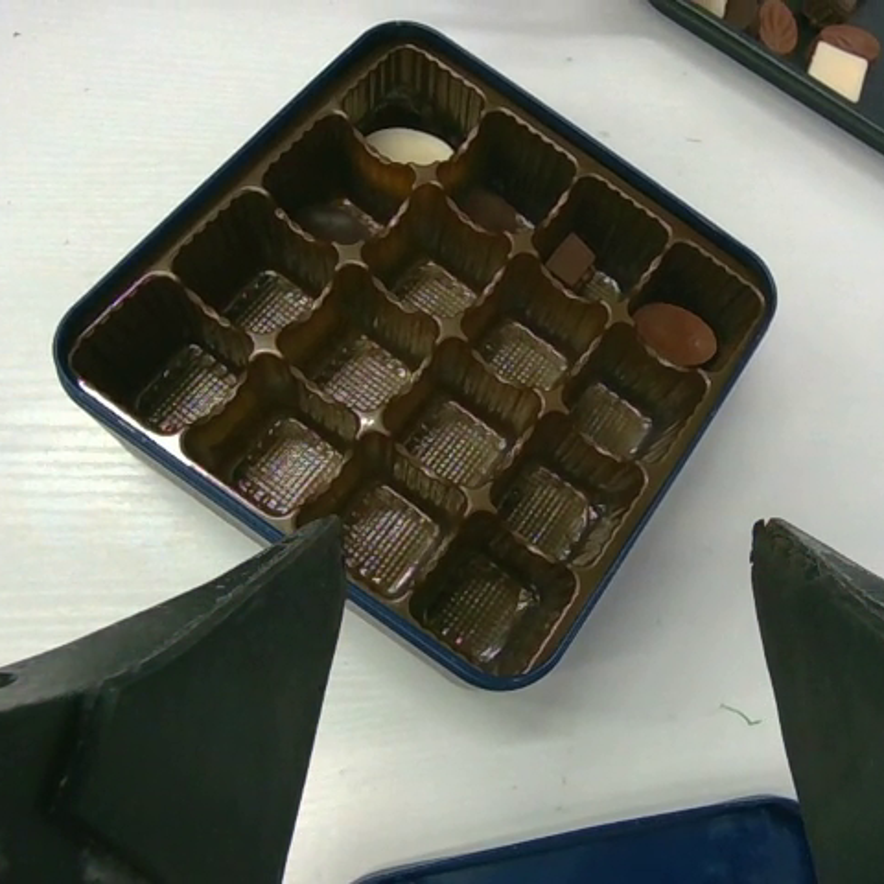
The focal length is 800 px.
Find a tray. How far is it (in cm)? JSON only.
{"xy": [348, 350], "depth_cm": 30.5}
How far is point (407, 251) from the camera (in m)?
0.31
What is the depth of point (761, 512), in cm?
32.9
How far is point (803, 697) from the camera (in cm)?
11.8
